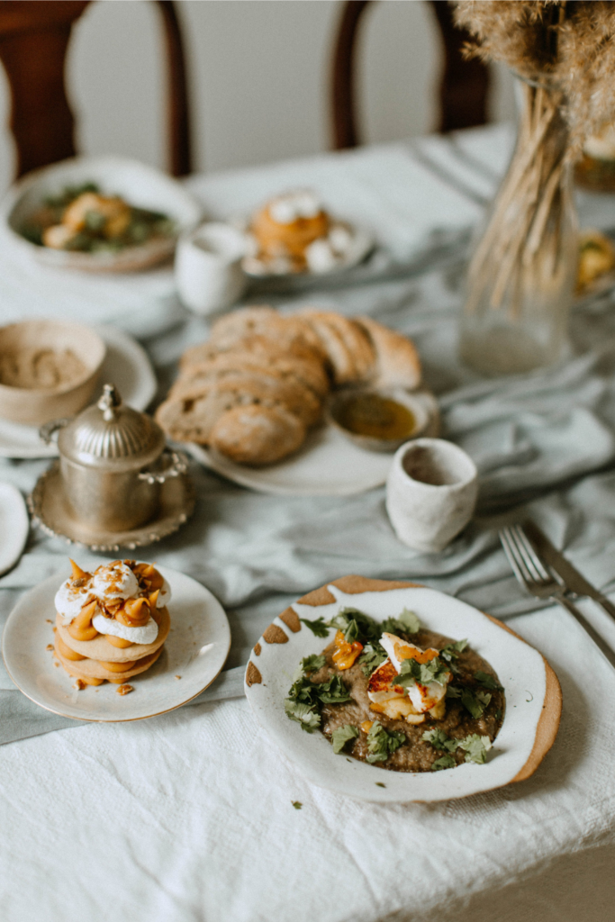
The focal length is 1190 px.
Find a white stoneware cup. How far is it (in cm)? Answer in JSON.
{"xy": [430, 493], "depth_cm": 96.5}
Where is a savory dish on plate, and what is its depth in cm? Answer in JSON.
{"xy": [400, 694], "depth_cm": 84.3}
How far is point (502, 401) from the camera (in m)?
1.196
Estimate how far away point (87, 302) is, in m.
1.280
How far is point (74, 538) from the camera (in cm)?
96.7
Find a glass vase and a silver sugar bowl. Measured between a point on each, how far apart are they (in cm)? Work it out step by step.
Glass vase: at (524, 253), depth ≈ 113.2 cm
Silver sugar bowl: at (113, 464), depth ≈ 93.3 cm
Difference in the image plane ≈ 41.2 cm
Depth difference = 113.2 − 93.3 = 19.9 cm
Distance = √(difference in the image plane² + depth difference²) = √(41.2² + 19.9²) = 45.8 cm
